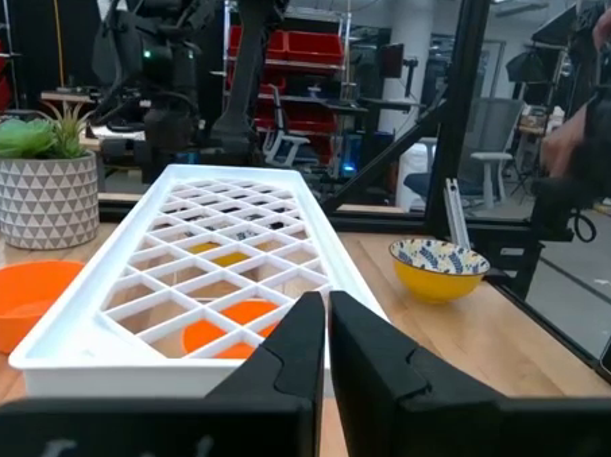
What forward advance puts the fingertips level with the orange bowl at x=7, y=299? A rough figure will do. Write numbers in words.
twenty-nine centimetres
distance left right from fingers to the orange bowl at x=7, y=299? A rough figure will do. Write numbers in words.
left: twenty-nine centimetres
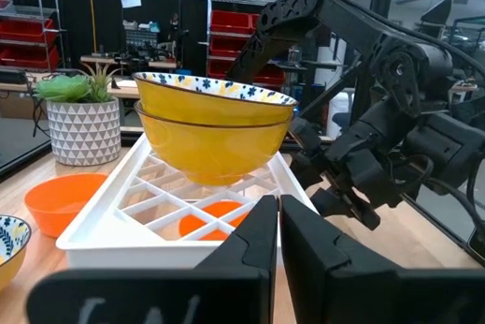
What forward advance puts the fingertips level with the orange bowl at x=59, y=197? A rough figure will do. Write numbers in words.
twenty-nine centimetres
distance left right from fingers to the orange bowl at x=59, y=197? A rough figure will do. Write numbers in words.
left: twenty-nine centimetres
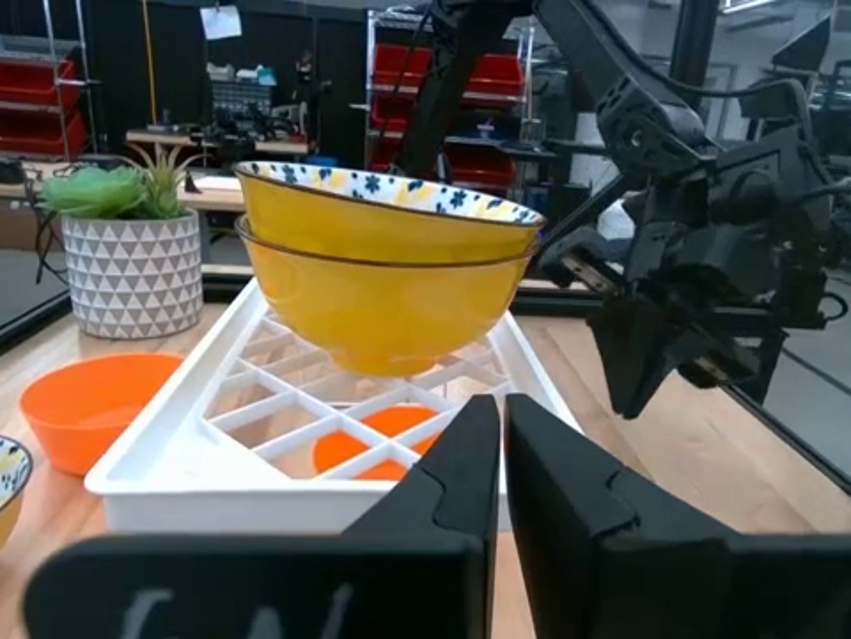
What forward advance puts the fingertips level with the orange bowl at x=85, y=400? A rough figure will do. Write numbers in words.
twenty-nine centimetres
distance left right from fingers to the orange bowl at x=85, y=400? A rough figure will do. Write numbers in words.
left: twenty-nine centimetres
